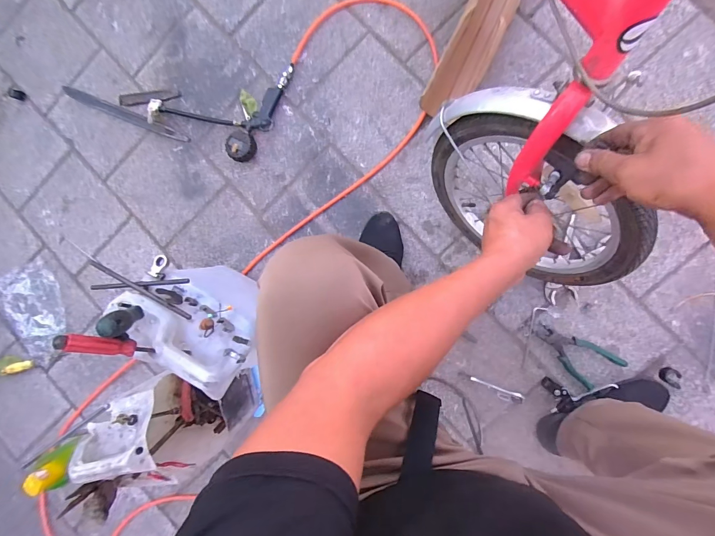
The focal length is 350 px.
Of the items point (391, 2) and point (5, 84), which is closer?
point (391, 2)

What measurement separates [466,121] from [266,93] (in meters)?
0.54

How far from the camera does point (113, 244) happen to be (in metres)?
0.93

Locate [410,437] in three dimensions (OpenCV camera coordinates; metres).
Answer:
(0.061, 0.195, 0.398)

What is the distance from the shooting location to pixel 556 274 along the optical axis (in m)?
0.67

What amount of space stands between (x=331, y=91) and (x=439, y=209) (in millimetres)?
386

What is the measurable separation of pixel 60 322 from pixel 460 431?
1074 millimetres

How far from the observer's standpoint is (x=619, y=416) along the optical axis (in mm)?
631

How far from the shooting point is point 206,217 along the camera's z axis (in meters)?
0.89

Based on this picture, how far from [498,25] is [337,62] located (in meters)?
0.36

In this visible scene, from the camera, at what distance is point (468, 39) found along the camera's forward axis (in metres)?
0.76

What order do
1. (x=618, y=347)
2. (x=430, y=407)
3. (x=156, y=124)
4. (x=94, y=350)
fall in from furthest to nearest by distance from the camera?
(x=156, y=124) > (x=618, y=347) > (x=94, y=350) > (x=430, y=407)

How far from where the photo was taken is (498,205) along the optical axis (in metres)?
0.44

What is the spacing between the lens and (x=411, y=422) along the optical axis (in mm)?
408

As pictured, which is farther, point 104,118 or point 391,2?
point 104,118

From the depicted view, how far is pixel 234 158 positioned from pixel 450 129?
0.55 metres

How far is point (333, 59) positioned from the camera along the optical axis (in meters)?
0.83

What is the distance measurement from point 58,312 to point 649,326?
146.0cm

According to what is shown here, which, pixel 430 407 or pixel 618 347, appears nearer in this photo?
pixel 430 407

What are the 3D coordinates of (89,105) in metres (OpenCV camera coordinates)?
(-0.702, -0.426, 0.906)

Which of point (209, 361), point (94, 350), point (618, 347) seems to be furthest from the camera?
point (618, 347)

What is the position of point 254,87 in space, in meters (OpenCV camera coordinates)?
(-0.256, -0.448, 0.857)

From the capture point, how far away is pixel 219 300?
621 mm
